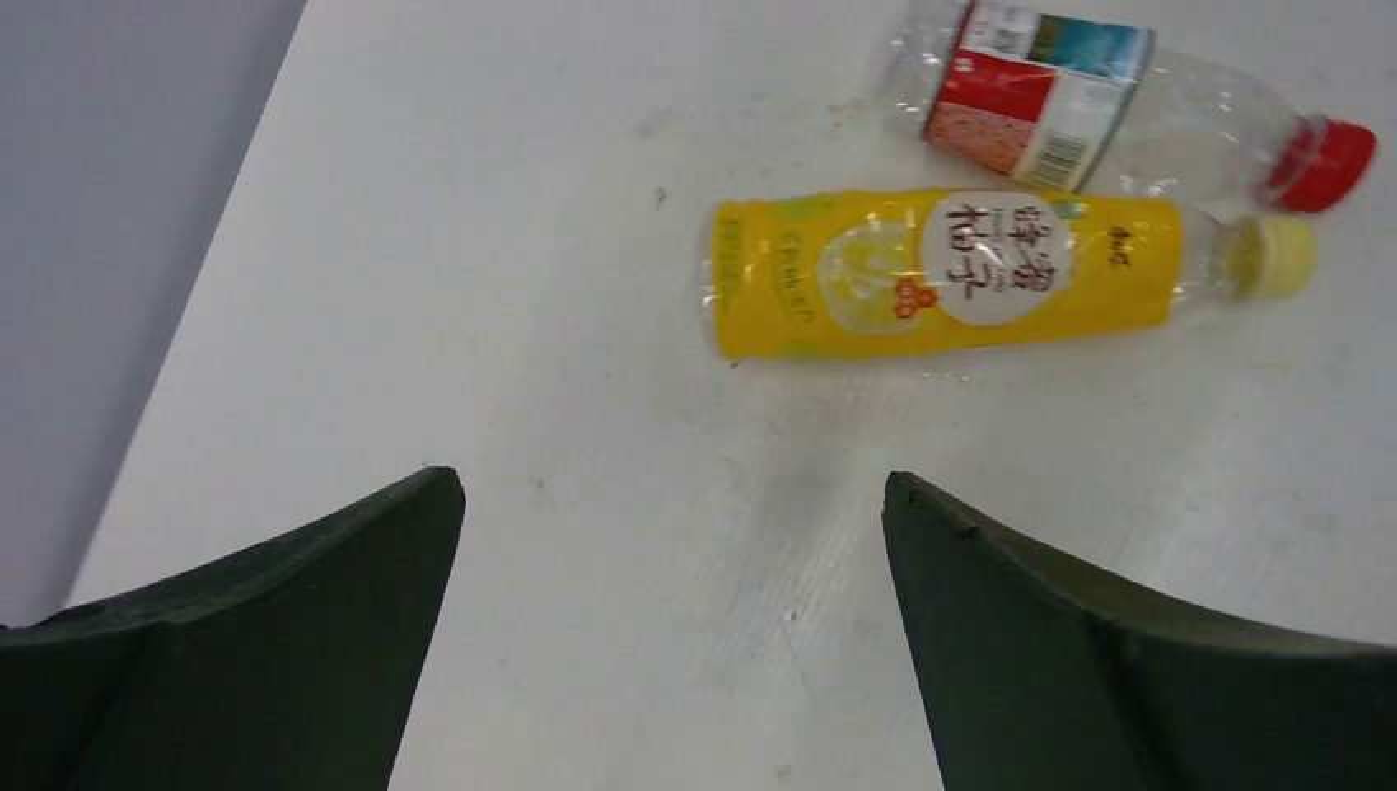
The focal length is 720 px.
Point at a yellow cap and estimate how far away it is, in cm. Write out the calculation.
Position in the image: (1272, 251)
Edge pixels: (1271, 216), (1271, 297)
Size in pixels = 297 - 216 = 81 px
True size ≈ 2.8 cm
Depth = focal length × true size / size in pixels = 720 × 2.8 / 81 = 24.9 cm
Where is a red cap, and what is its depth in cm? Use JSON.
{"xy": [1331, 149], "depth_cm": 25.0}
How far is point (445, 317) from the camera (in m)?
0.398
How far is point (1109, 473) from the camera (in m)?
0.293
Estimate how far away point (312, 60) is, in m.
0.439
